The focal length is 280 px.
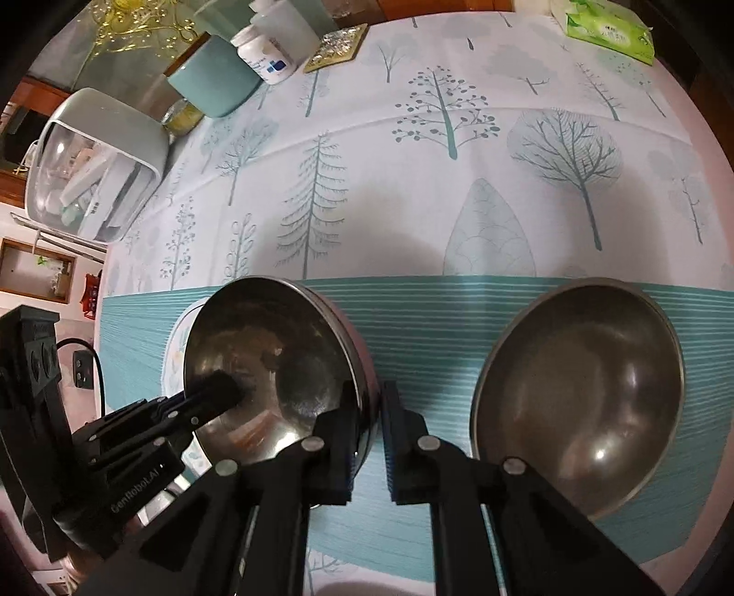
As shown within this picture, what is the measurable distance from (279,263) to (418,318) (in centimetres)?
12.2

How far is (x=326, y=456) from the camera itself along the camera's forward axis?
2.98 inches

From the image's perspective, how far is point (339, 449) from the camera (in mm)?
77

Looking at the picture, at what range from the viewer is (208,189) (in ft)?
0.922

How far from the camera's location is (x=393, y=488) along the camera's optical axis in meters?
0.066

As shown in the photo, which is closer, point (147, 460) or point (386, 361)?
point (147, 460)

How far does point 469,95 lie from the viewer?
0.566 ft

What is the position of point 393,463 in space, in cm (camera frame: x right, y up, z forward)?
(0.7, -4.3, 7.3)

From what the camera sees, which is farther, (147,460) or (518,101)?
(518,101)

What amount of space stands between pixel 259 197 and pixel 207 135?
0.239m

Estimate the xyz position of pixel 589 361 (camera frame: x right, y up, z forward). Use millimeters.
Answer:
(104, -22, 101)

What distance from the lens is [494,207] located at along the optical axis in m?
0.160

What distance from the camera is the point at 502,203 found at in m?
0.158

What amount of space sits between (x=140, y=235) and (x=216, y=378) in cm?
41.8

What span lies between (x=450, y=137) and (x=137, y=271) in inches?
18.75

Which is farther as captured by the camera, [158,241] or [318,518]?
[158,241]

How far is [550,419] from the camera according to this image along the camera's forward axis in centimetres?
10.9
